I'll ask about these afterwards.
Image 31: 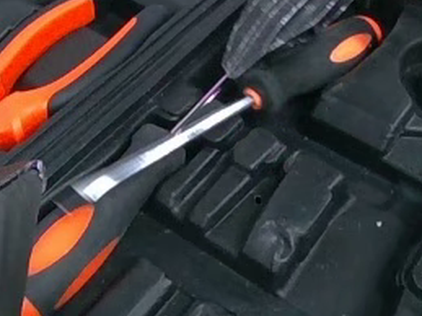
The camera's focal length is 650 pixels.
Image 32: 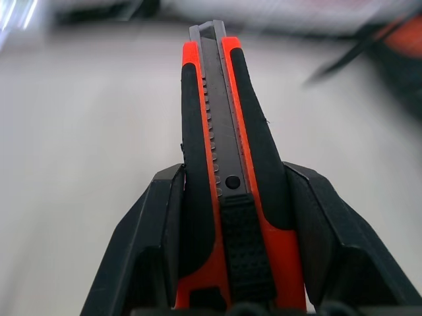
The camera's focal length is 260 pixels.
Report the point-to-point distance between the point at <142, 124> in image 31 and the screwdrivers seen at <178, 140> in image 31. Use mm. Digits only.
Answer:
18
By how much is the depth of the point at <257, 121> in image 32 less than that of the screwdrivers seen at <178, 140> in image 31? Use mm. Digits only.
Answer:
141
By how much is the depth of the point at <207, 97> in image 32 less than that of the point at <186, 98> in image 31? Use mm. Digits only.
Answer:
145
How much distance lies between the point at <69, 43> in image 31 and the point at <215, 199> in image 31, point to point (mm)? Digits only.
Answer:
102
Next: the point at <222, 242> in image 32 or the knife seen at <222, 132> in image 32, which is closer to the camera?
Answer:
point at <222, 242> in image 32
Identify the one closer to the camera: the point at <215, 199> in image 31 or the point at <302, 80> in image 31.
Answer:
point at <215, 199> in image 31
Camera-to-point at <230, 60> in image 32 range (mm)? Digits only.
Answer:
120
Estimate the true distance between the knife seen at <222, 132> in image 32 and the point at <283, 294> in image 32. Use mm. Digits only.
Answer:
61
